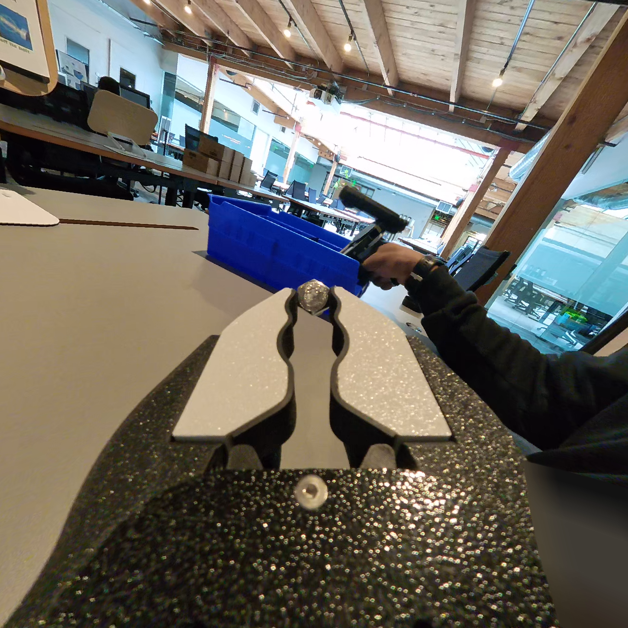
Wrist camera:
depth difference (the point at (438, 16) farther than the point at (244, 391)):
3.272 meters
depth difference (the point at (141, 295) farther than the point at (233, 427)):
0.233 meters
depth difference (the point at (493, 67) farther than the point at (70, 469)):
3.622 meters
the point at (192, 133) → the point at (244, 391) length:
3.270 meters
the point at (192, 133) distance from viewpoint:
2.563 meters
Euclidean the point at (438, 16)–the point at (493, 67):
1.095 meters
